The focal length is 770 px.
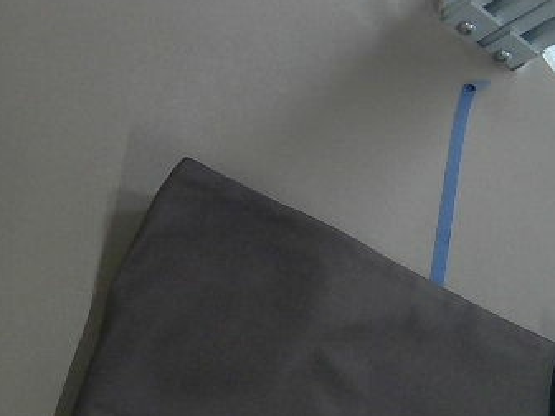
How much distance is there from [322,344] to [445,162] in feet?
0.48

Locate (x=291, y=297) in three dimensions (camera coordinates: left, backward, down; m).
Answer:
(-0.006, -0.355, 0.041)

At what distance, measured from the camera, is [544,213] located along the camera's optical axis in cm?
48.9

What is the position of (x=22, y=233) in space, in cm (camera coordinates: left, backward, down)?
(9.8, -28.9, 1.0)

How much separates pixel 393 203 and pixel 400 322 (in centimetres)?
6.4

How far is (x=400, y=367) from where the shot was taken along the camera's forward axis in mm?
383

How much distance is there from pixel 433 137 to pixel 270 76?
11.2 centimetres

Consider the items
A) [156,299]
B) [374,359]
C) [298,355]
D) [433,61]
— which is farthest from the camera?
[433,61]

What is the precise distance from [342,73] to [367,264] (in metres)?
0.11

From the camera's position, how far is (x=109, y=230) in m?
0.31

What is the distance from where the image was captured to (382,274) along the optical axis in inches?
15.46

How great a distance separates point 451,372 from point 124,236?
0.624ft

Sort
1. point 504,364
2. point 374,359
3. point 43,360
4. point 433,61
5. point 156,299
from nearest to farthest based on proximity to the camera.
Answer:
point 43,360 < point 156,299 < point 374,359 < point 504,364 < point 433,61

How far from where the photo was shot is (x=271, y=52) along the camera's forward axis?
1.295ft

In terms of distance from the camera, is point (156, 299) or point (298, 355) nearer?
point (156, 299)

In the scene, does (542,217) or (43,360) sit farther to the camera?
(542,217)

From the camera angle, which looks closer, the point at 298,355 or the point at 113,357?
the point at 113,357

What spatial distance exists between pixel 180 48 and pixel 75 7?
0.05 m

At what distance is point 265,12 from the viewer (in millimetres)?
400

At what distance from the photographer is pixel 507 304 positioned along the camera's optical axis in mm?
445

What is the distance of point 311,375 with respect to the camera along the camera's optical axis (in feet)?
1.14

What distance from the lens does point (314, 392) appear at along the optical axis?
0.35 meters

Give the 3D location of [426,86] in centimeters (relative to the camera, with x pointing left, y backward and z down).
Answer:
(-8.6, -45.7, -7.0)
